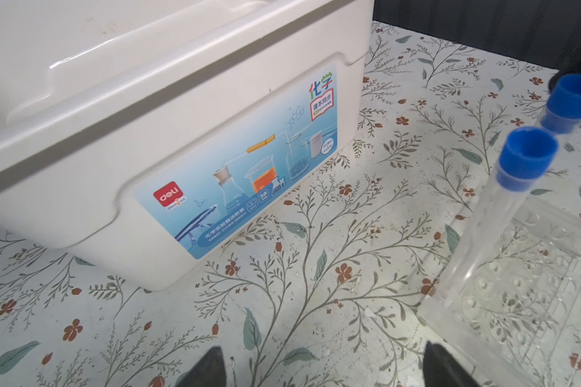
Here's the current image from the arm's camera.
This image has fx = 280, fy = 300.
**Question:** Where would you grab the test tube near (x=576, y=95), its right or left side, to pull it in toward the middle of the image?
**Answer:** left

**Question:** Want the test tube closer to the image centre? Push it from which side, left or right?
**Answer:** right

